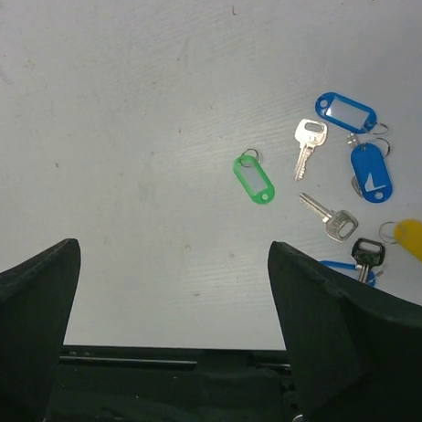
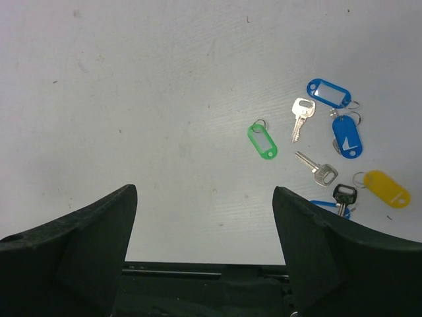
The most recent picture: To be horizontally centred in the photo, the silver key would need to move left.
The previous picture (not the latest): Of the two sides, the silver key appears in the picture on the right.
